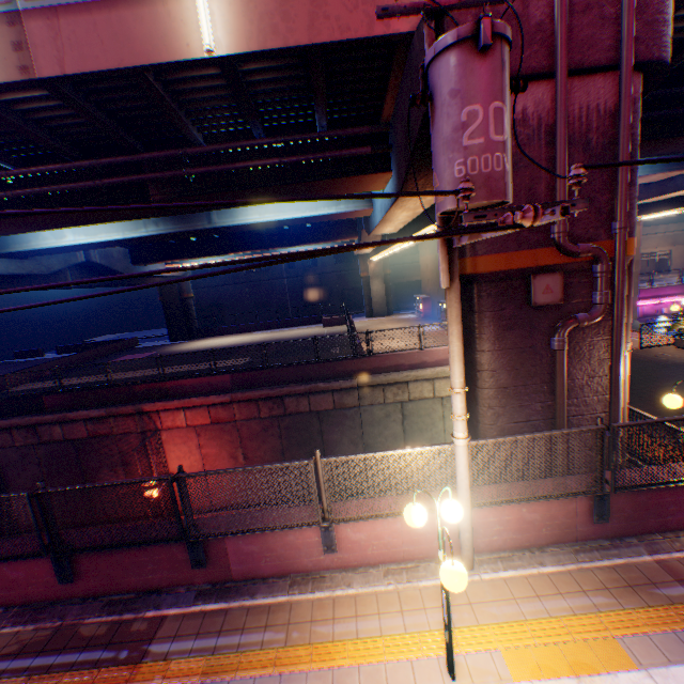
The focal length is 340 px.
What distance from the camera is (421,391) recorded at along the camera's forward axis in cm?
1648

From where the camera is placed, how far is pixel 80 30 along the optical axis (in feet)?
20.7

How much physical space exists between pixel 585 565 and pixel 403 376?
10857 mm

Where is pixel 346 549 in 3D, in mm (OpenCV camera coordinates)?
(83, 3602, 5926)

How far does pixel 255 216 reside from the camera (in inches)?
606

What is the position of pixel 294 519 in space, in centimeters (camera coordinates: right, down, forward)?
(-78, 291, 560)

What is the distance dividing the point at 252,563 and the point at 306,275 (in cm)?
4625

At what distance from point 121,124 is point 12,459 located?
57.6ft

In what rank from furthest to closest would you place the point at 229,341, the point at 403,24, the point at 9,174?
the point at 229,341
the point at 9,174
the point at 403,24

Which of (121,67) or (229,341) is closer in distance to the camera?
(121,67)

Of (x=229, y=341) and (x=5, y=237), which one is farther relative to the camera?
(x=229, y=341)

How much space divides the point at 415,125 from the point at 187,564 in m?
9.37

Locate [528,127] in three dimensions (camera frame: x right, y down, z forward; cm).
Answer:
(330, -379, 604)

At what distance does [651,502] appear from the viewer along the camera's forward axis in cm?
584

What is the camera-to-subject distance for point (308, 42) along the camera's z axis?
252 inches

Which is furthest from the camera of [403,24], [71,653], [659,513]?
[403,24]

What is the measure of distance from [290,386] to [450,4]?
1407 cm

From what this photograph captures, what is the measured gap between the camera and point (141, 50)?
21.0ft

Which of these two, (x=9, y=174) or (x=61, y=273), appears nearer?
(x=9, y=174)

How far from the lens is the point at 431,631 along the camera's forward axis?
4812mm

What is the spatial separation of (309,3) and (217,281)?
4455 cm

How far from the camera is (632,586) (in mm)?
5117

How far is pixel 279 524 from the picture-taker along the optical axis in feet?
18.4
